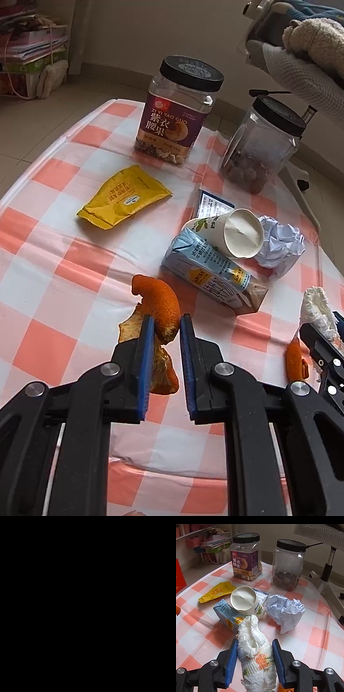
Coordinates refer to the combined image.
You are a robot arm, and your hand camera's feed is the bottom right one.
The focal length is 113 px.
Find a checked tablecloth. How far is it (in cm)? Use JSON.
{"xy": [320, 641], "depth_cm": 23.8}
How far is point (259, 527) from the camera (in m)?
0.971
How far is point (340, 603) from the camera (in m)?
0.554
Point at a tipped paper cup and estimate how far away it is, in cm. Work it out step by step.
Pixel: (246, 602)
Opposite edges: (235, 609), (257, 598)
Apparent span = sqrt((257 - 235)**2 + (609 - 598)**2) = 25 px
Real span ~ 4.7 cm
Distance from the camera = focal length * real span / apparent span = 113 * 4.7 / 25 = 21.2 cm
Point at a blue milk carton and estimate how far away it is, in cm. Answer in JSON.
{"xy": [228, 616], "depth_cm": 22.1}
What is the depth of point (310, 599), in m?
0.337
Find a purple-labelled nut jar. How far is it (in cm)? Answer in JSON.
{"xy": [246, 557], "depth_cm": 33.3}
